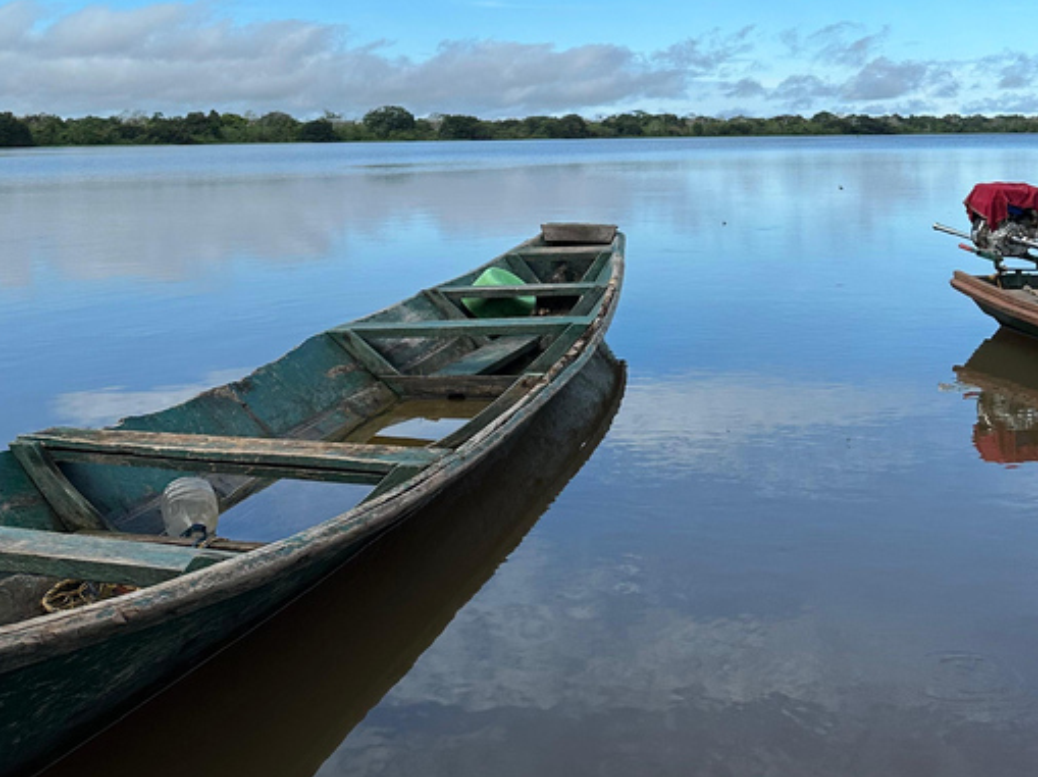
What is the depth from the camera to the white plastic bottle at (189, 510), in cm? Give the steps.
Edge pixels: (196, 475), (196, 546)
Physical size across the line of sight: about 34.6 cm
Apparent size = 546 - 475 = 71 px
Focal length: about 1020 px
Depth = focal length * physical size / apparent size = 1020 * 34.6 / 71 = 497.1 cm
